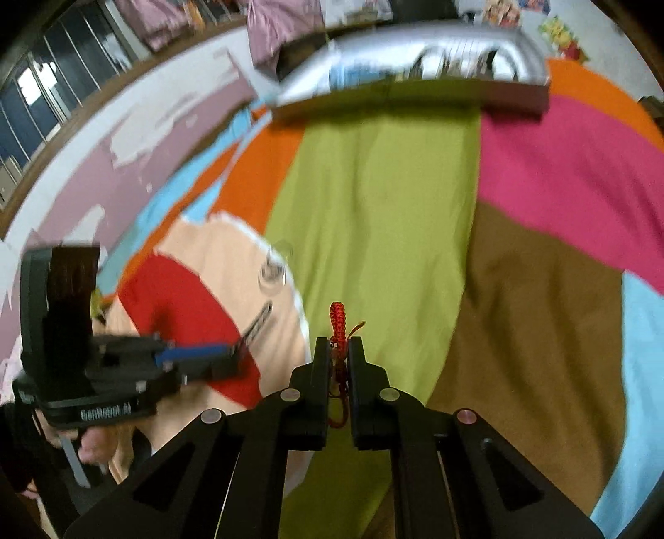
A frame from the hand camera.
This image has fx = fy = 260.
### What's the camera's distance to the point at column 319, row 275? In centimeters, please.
21.4

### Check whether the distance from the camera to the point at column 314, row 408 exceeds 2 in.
yes

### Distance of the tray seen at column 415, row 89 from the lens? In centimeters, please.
18.2

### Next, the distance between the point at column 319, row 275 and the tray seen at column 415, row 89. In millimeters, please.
199

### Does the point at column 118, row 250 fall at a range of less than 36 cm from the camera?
no

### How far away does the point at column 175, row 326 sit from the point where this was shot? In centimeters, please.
24.3

